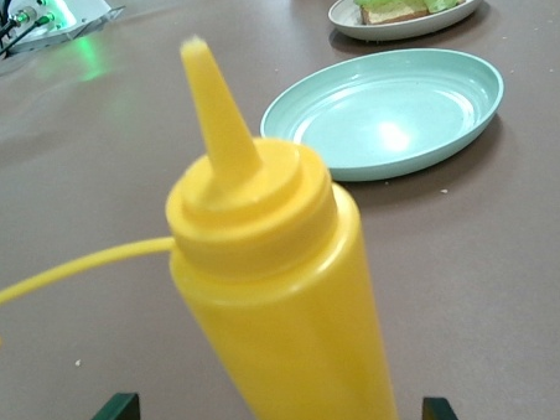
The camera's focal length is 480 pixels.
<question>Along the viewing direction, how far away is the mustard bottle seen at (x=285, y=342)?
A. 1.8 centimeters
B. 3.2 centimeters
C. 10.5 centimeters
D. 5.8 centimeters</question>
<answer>C.</answer>
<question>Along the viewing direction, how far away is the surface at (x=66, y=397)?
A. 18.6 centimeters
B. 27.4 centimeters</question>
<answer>B.</answer>
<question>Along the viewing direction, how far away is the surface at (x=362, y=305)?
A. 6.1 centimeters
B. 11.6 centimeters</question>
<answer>B.</answer>
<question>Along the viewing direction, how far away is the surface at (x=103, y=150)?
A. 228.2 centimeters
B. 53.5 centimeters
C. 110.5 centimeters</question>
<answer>B.</answer>
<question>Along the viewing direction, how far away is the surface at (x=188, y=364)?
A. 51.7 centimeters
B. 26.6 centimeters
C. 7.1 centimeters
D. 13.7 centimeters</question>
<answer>B.</answer>
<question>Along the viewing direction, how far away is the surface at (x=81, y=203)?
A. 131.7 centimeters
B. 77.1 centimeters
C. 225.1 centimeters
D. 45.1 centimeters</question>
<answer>D.</answer>
